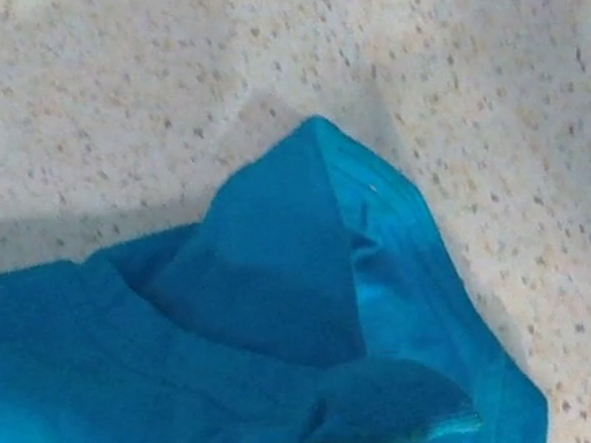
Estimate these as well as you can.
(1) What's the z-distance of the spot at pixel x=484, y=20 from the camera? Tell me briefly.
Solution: The range from the camera to the spot at pixel x=484, y=20 is 264 millimeters.
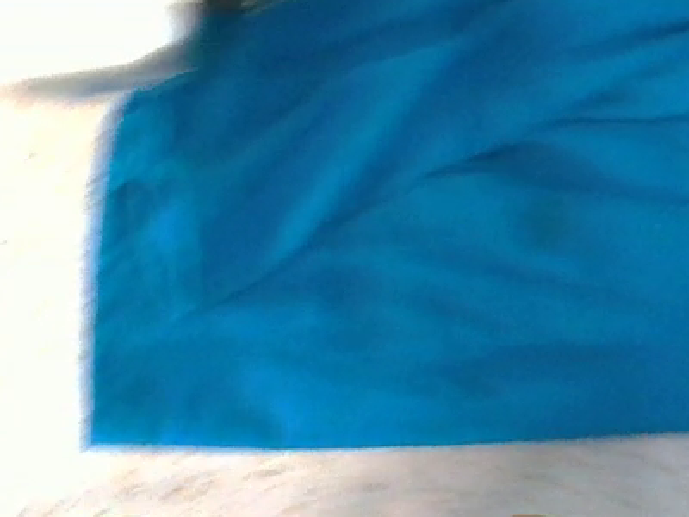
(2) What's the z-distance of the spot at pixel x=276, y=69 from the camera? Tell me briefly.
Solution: The range from the camera to the spot at pixel x=276, y=69 is 272 millimeters.
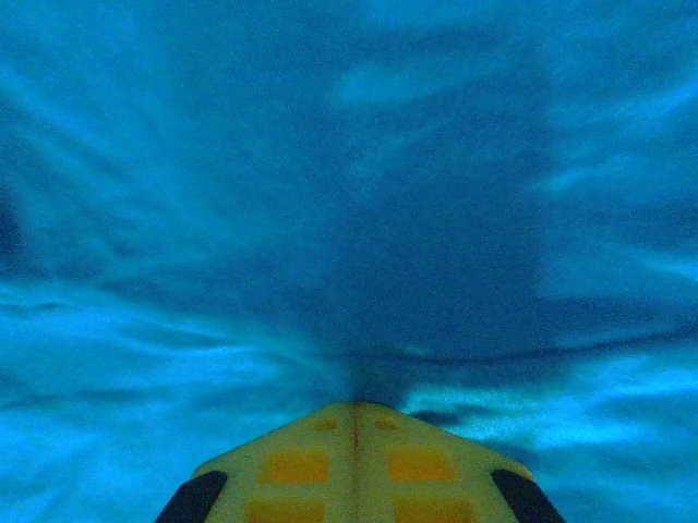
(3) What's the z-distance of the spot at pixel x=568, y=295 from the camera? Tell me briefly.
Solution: The range from the camera to the spot at pixel x=568, y=295 is 76 millimeters.
